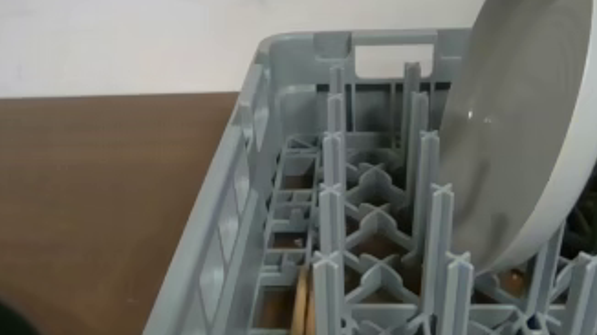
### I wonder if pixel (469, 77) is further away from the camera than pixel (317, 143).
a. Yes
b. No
b.

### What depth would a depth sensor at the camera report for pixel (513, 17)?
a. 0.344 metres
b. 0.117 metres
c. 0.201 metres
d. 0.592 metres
a.

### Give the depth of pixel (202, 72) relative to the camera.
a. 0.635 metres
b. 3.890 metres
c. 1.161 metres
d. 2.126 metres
a.

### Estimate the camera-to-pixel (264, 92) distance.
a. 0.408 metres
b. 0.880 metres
a.

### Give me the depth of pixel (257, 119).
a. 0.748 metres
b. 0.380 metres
b.

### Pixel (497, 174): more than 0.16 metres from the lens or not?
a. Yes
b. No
a.

